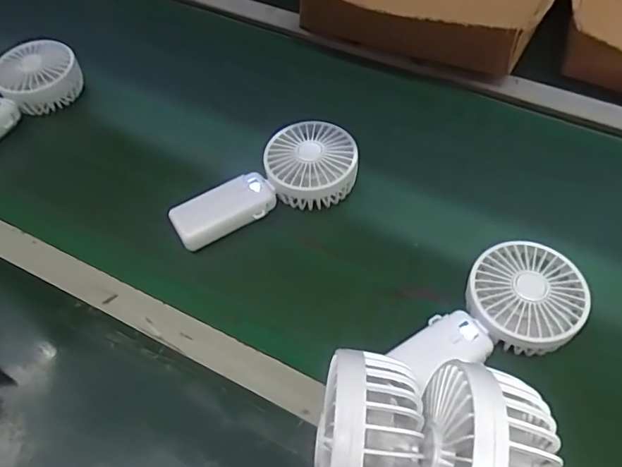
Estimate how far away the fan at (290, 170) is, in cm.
50.9
